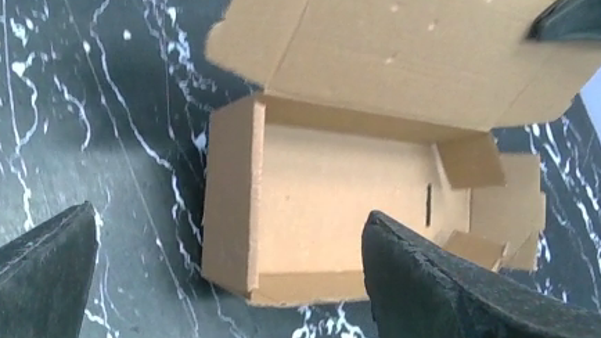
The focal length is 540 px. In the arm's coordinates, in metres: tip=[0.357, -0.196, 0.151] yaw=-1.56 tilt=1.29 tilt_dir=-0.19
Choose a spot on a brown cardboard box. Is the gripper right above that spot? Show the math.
Brown cardboard box: at (382, 11)
Where the gripper would land: (61, 275)
Error right in the picture ≈ 0.097 m
Error up in the picture ≈ 0.117 m
Picture right, in the arm's axes = (cos(yaw), sin(yaw)) = (cos(-1.56), sin(-1.56)) = (0.011, -1.000)
Picture up, in the arm's axes = (-sin(yaw), cos(yaw)) = (1.000, 0.011)
Move = error right × picture right + error up × picture up = 0.097 × (0.011, -1.000) + 0.117 × (1.000, 0.011) = (0.118, -0.096) m
Target = tip + move = (0.357, -0.196) + (0.118, -0.096) = (0.475, -0.292) m
Distance to move = √(0.118² + (-0.096)²) = 0.152 m
Lined up (within 0.02 m)? 0.152 ≥ 0.02, so no
